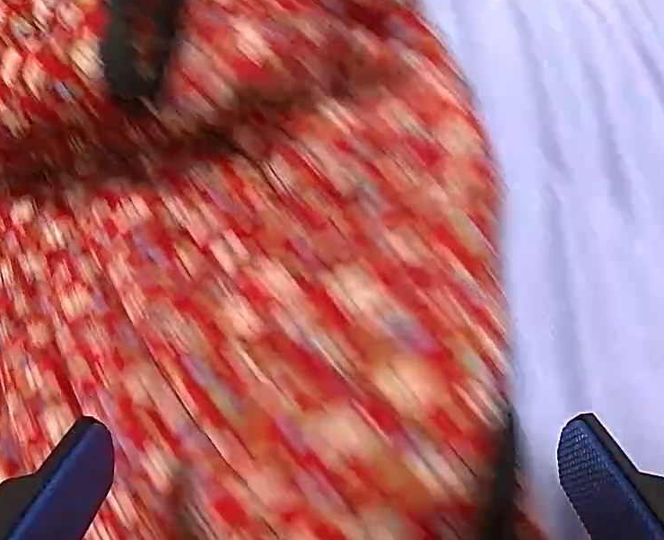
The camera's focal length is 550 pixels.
the spot at (307, 295) compared to the spot at (622, 478), nearer: the spot at (622, 478)
the spot at (562, 529) depth value: 13.7 centimetres
d(the spot at (629, 438), the spot at (307, 295)): 10.7 centimetres
3D distance between the spot at (622, 478) and the spot at (208, 166): 16.8 centimetres
lens-to-spot at (208, 166) distance: 19.9 centimetres
farther of the spot at (629, 438) and the spot at (175, 74): the spot at (175, 74)
